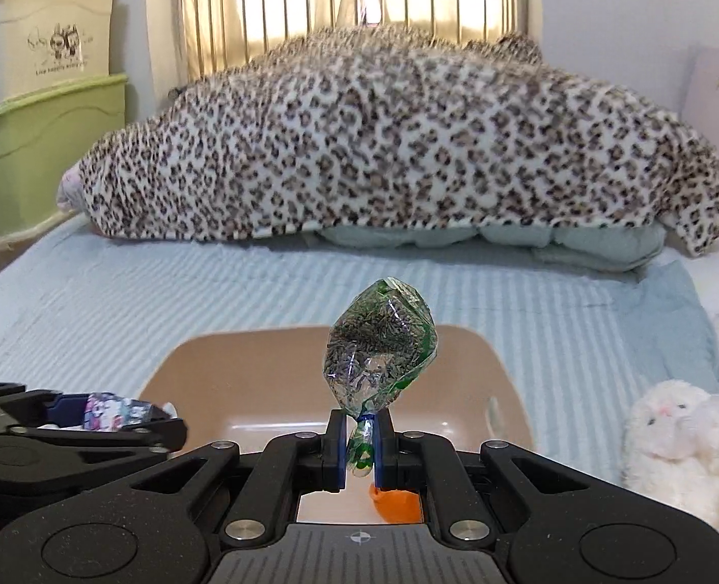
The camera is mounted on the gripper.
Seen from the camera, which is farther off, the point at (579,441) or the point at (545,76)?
The point at (545,76).

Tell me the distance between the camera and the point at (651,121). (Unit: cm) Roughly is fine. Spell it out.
Forty-four centimetres.

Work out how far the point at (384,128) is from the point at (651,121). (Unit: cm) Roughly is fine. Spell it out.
Forty-five centimetres.

